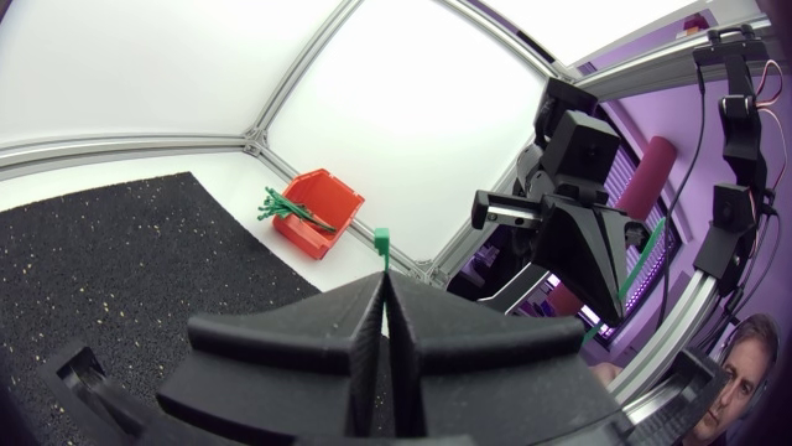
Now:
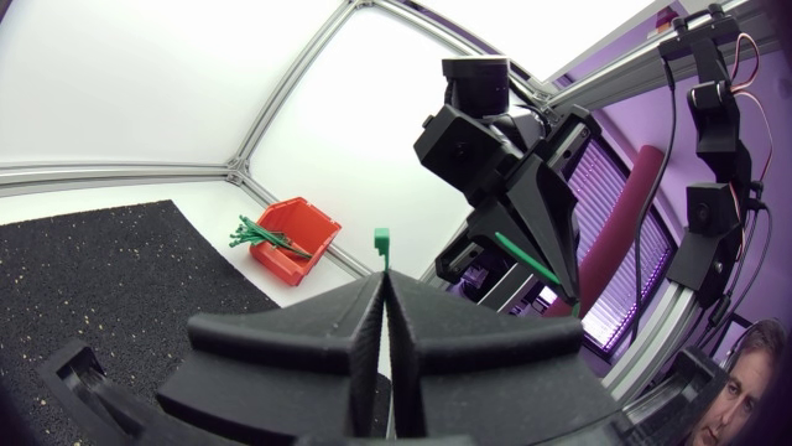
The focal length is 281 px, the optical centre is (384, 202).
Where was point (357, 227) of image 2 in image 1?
[379, 201]
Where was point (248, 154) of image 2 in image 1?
[266, 124]
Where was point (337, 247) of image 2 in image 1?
[359, 221]
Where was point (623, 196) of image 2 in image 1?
[631, 184]
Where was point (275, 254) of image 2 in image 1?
[301, 227]
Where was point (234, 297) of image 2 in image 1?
[261, 273]
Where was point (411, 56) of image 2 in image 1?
[437, 31]
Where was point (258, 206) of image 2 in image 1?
[277, 177]
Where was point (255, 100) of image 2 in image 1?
[275, 71]
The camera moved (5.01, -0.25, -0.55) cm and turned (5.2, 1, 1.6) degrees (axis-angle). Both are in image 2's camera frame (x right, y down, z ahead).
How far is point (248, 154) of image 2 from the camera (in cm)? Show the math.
Match in image 1: (266, 124)
Lens distortion: too large to triangulate
Depth by eye ≈ 83.6 cm
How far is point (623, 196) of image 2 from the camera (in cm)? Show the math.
Match in image 1: (631, 184)
Lens distortion: too large to triangulate
Depth by eye ≈ 170.4 cm
